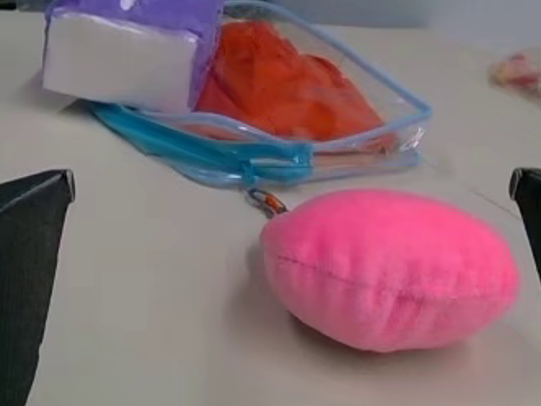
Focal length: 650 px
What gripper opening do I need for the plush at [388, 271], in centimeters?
5.7 centimeters

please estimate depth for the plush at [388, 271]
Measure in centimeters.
21.8 centimeters

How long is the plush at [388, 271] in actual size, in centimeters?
9.2 centimeters

